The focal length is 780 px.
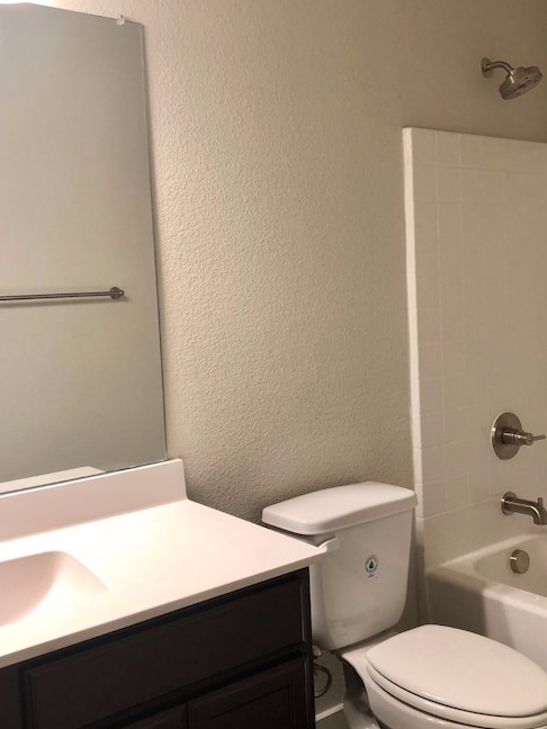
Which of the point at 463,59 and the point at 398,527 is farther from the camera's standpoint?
the point at 463,59

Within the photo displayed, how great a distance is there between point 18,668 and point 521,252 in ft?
6.87

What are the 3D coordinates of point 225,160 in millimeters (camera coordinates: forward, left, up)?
(1923, 118, 502)

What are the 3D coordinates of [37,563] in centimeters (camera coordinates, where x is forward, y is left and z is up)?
(152, 46, -38)

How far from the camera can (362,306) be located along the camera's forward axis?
2235 mm

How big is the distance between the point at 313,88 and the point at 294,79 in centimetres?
7

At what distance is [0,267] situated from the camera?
5.26 feet

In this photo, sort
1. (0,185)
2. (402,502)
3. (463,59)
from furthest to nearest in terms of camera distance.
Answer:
(463,59) > (402,502) > (0,185)

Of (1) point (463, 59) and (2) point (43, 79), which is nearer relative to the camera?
(2) point (43, 79)

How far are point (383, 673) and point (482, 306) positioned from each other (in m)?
1.24

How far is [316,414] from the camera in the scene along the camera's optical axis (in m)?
2.15

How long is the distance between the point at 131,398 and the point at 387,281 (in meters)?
0.88

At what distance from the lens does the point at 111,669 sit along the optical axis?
1228mm

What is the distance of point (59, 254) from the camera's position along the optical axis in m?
1.69

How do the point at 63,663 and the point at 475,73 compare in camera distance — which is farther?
the point at 475,73

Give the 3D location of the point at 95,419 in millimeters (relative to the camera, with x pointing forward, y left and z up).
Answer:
(1759, 400, -122)

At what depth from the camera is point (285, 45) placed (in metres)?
2.02

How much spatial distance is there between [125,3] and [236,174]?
459mm

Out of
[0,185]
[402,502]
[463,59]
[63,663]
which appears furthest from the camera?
[463,59]

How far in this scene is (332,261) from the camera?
2157 mm

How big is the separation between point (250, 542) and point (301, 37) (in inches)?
51.9

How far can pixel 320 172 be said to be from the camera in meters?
2.11

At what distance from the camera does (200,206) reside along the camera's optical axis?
74.3 inches
